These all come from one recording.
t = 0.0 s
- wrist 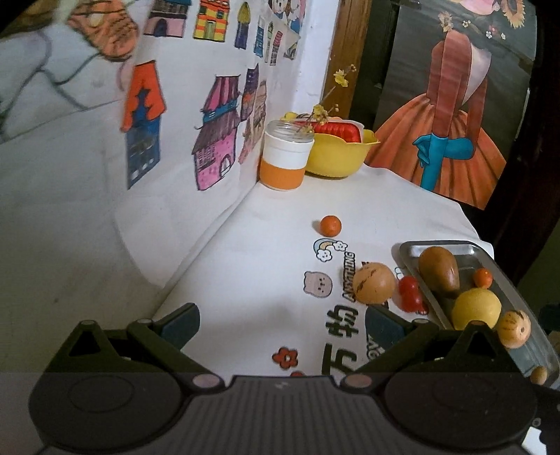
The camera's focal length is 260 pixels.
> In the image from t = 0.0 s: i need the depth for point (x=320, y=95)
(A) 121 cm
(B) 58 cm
B
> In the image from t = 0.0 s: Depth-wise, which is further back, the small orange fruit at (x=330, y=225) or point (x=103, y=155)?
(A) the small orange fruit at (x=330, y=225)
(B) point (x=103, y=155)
A
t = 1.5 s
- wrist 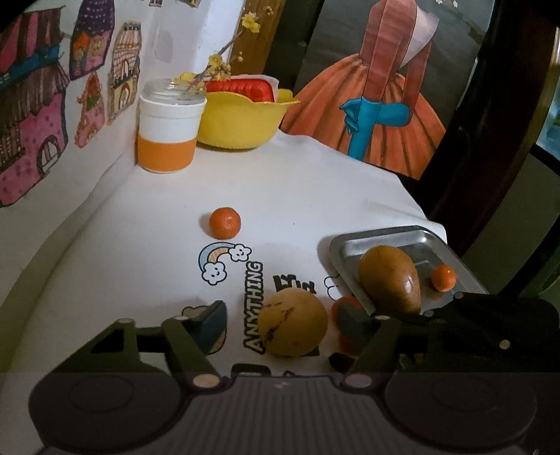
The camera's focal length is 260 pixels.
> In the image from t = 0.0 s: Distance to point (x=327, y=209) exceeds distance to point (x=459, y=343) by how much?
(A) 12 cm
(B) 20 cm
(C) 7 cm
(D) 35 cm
D
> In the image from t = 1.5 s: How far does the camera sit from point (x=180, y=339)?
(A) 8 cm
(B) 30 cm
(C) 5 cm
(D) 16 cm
A
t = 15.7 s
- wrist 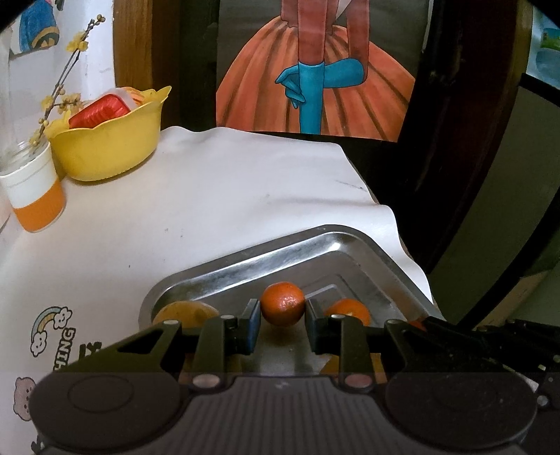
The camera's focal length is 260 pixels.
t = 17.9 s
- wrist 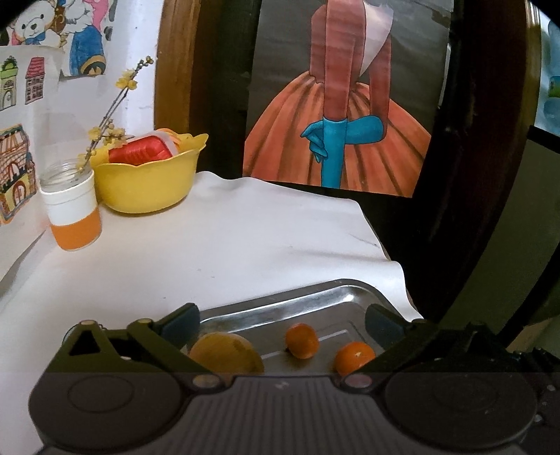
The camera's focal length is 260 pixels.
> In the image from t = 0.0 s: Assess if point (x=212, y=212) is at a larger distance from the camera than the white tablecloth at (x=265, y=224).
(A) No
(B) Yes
A
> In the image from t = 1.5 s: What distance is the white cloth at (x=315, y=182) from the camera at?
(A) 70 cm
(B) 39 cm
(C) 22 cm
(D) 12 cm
B
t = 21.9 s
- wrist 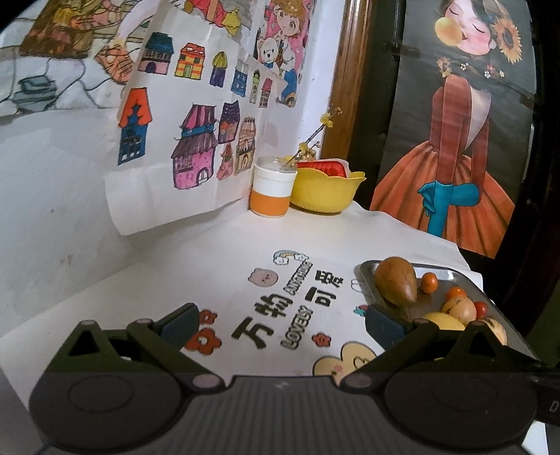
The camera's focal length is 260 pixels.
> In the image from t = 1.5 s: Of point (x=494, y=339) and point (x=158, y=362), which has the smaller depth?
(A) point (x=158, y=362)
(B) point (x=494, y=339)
B
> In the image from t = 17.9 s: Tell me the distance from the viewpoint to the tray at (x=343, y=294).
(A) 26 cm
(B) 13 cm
A
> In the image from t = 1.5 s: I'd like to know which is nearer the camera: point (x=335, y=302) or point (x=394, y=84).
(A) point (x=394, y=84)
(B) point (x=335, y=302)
B
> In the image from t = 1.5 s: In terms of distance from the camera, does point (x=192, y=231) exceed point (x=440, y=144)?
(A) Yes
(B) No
B
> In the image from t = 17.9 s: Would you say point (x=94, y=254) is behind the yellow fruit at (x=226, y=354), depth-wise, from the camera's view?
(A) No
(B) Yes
B
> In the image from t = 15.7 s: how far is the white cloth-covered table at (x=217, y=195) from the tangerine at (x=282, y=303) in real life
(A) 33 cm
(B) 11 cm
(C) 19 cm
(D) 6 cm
C
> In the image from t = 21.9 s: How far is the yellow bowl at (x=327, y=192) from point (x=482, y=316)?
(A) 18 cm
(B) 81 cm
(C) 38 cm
C
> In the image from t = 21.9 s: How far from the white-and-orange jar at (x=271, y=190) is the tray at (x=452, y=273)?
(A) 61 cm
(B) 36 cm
B
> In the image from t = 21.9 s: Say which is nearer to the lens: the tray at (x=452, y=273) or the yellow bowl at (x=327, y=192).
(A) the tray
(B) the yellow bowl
A
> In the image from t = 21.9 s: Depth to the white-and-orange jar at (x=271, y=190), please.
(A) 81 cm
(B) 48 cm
B
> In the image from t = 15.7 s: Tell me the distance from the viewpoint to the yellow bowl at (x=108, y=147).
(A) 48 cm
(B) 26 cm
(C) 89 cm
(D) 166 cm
B
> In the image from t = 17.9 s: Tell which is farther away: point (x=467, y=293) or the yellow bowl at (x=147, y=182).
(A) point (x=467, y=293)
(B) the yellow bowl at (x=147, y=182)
A
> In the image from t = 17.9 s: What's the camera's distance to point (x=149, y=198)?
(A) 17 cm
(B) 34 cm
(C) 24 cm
B
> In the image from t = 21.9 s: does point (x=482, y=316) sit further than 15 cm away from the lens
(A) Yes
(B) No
A
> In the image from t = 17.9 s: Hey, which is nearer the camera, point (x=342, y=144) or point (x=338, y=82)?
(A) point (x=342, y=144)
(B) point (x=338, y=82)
B
